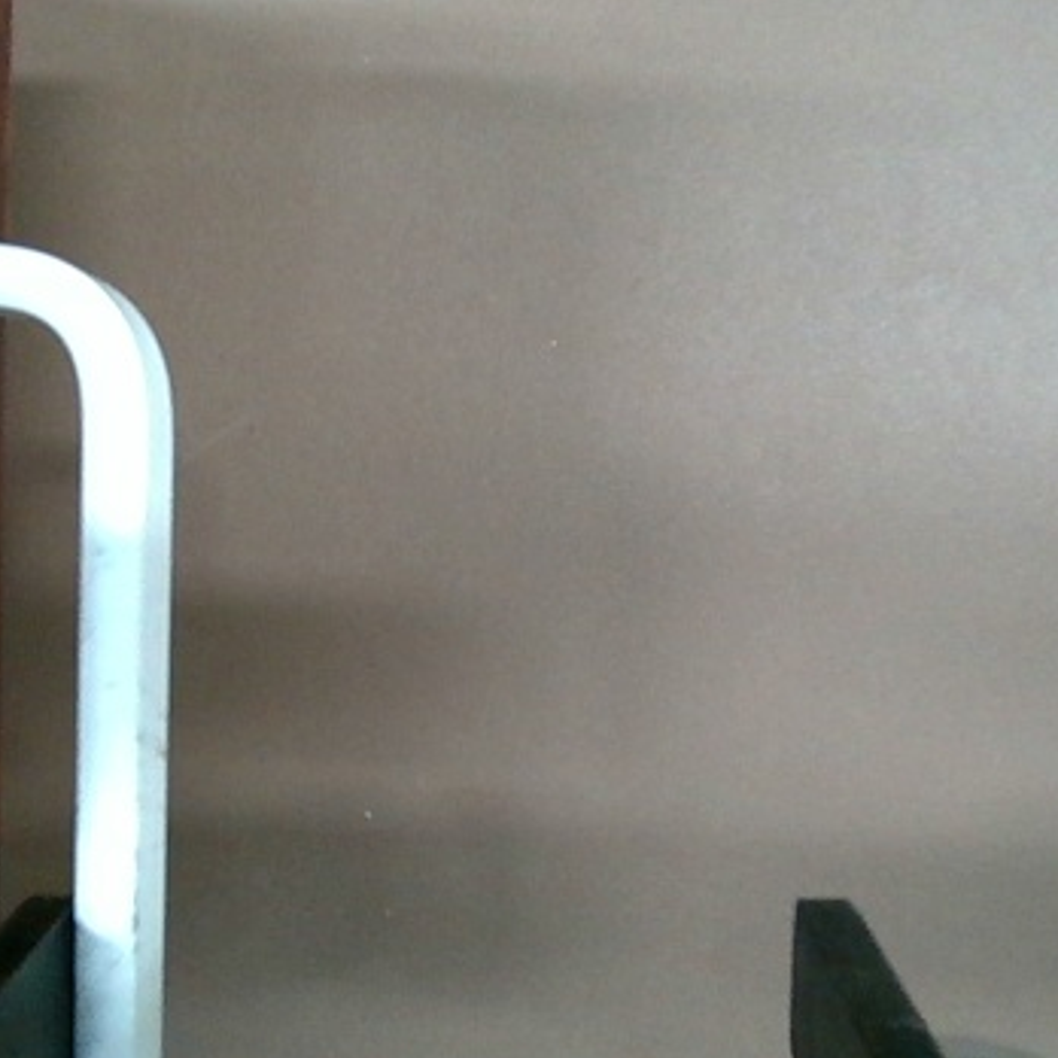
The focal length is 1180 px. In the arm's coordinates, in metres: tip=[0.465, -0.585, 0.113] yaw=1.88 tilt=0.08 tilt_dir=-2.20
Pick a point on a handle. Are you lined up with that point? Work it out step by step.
Handle: pixel (114, 691)
Going straight down, the gripper lands at: (503, 764)
Offset right in the image ≈ -0.034 m
Offset up in the image ≈ 0.044 m
Image right, in the arm's axes = (cos(yaw), sin(yaw)) = (cos(1.88), sin(1.88)) = (-0.304, 0.953)
Image up, in the arm's axes = (-sin(yaw), cos(yaw)) = (-0.953, -0.304)
Move = offset right × image right + offset up × image up = -0.034 × (-0.304, 0.953) + 0.044 × (-0.953, -0.304) = (-0.032, -0.046) m
Goal = tip + move = (0.465, -0.585) + (-0.032, -0.046) = (0.433, -0.631) m
Length of the move = √((-0.032)² + (-0.046)²) = 0.056 m
Lined up (within 0.02 m)? 0.056 ≥ 0.02, so no
